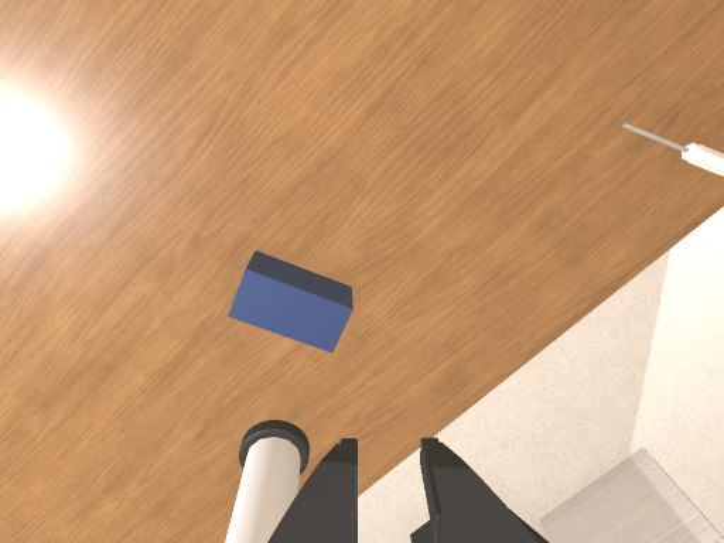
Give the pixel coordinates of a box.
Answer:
(293, 301)

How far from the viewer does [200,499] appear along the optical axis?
635 mm

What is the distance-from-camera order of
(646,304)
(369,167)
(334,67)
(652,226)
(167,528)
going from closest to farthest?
1. (334,67)
2. (369,167)
3. (652,226)
4. (167,528)
5. (646,304)

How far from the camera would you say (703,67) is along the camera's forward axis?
0.471m

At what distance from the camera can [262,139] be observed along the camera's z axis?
47.4 cm

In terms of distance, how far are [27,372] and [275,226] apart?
35.3cm

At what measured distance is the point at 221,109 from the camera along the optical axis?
1.515 ft

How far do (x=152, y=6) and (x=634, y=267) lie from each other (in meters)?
0.584

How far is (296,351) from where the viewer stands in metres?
0.562

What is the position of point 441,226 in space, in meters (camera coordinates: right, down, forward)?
(0.090, -0.050, 0.516)

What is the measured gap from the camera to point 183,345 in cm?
55.1

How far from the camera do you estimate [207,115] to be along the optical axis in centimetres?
46.3

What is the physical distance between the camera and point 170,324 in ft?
1.773

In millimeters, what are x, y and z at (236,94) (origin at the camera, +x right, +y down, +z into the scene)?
(-124, -176, 457)

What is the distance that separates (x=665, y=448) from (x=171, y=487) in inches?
67.49

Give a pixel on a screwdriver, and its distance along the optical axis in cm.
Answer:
(690, 152), 48.5 cm

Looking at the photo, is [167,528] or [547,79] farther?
[167,528]

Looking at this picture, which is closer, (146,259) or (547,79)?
(547,79)

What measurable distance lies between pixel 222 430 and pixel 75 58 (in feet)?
1.469
